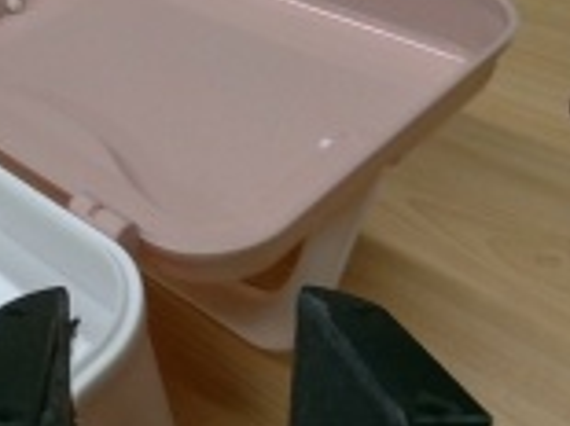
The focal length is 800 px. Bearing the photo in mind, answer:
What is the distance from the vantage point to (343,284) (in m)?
0.351

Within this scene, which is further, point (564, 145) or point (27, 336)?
point (564, 145)

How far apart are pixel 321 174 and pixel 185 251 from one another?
1.81 inches

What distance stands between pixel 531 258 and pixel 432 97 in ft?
0.418

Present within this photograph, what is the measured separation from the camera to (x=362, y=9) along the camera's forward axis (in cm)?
32.0

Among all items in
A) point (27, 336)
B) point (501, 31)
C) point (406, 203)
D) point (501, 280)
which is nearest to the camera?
point (27, 336)

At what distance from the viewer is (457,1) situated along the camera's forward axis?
0.295 metres

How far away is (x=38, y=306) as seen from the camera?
0.093 meters

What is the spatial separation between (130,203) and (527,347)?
6.96 inches

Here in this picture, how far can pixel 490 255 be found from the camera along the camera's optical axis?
35.7 cm

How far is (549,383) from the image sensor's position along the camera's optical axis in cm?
31.5

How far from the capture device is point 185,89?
30.0cm

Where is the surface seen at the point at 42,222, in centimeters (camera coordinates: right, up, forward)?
(-6.6, -0.2, 21.2)

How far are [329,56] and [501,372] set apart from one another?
135 millimetres

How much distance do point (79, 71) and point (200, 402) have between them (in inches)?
5.50

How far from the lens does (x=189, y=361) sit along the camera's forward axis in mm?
327

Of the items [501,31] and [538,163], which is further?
[538,163]

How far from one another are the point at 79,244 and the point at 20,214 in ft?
0.092

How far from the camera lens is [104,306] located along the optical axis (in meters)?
0.207

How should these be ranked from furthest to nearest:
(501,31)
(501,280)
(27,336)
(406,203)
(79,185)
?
1. (406,203)
2. (501,280)
3. (501,31)
4. (79,185)
5. (27,336)

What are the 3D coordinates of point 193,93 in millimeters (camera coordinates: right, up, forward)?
(-35, 44, 298)

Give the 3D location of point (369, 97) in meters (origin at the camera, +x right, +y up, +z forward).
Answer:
(0.027, 0.039, 0.290)

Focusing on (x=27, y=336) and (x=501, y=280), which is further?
(x=501, y=280)
